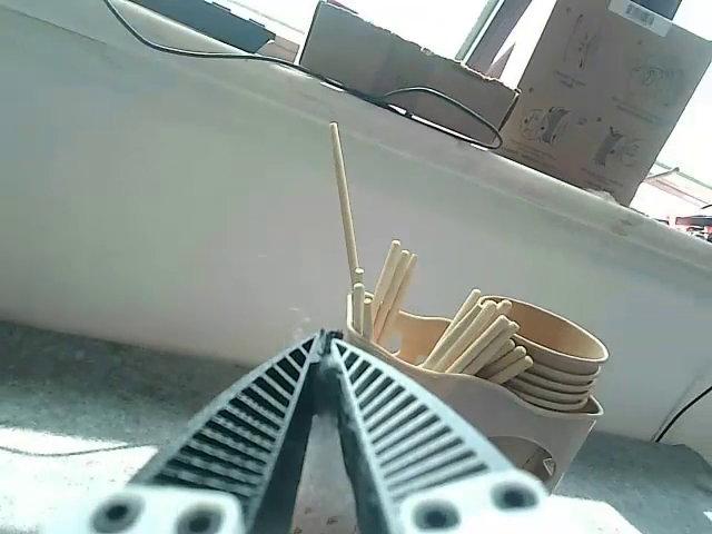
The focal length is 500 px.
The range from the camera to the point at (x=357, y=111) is 413 millimeters.
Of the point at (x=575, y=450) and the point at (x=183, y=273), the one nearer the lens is the point at (x=575, y=450).
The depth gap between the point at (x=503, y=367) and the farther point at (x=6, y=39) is 98 millimeters.
